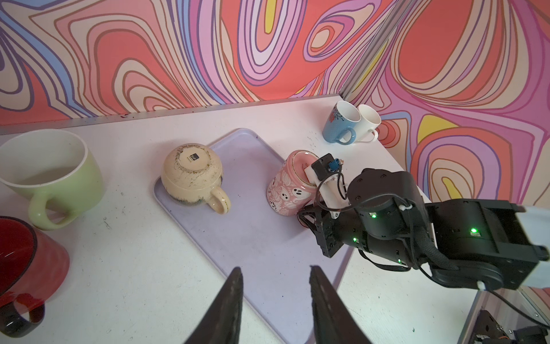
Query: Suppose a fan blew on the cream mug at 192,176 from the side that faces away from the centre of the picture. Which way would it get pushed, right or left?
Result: right
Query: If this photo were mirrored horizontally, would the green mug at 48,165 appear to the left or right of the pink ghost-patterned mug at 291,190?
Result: right
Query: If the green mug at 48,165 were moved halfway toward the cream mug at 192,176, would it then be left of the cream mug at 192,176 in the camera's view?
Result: yes
